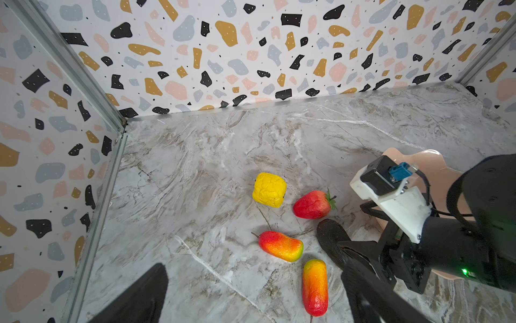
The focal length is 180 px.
Looking at the gripper camera image, is the yellow fruit @ x=269, y=192 wider than 20 cm?

no

What 3D move in camera directions (left/right, up/down, forward/back) takes the strawberry @ x=314, y=205 to the position of the yellow fruit @ x=269, y=192?

left: 9.0 cm, up: 2.5 cm and back: 0.2 cm

